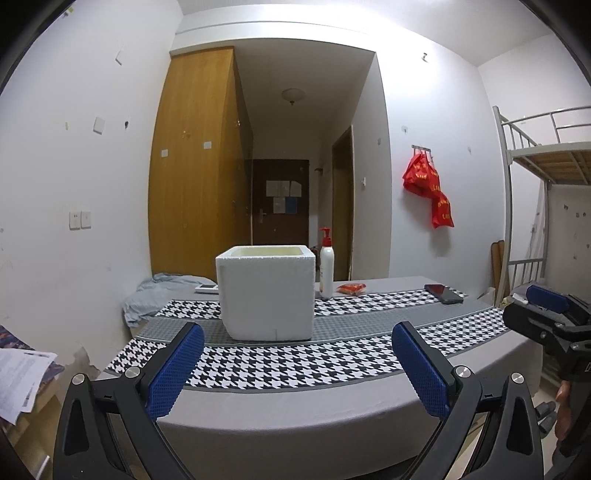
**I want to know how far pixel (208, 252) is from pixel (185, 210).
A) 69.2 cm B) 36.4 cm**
B) 36.4 cm

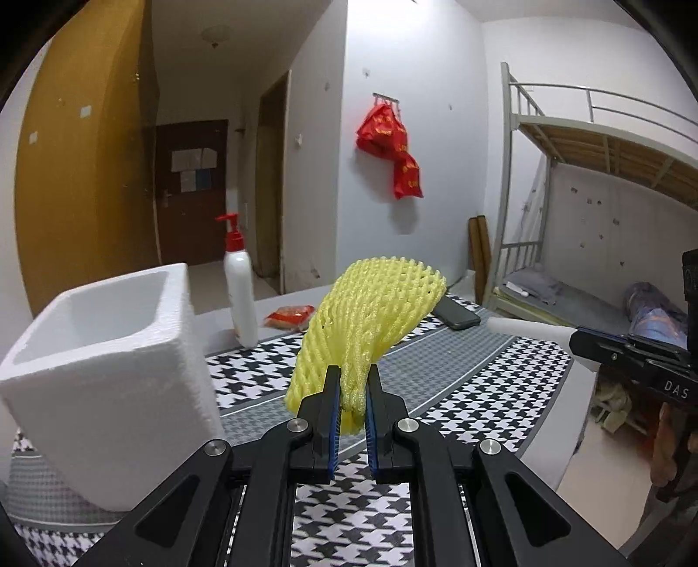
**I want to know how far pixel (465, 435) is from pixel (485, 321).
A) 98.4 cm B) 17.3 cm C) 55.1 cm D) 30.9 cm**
D) 30.9 cm

